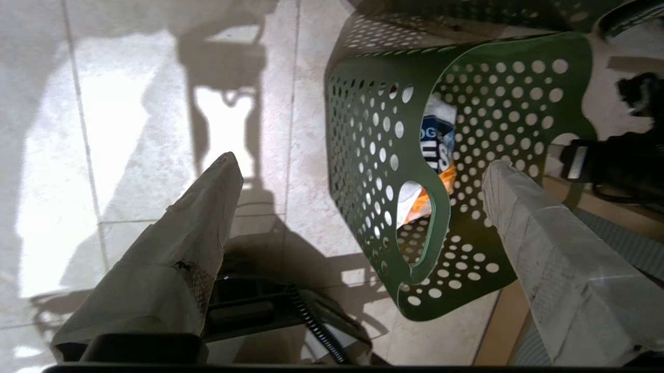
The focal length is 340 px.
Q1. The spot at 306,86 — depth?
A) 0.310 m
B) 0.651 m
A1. B

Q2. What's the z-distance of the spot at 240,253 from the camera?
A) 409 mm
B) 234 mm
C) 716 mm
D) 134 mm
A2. C

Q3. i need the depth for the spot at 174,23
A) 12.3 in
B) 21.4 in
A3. B

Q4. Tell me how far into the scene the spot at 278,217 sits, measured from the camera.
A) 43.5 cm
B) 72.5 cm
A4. B

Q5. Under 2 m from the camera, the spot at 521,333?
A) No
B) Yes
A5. B

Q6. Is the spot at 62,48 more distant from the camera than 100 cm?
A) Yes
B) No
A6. B

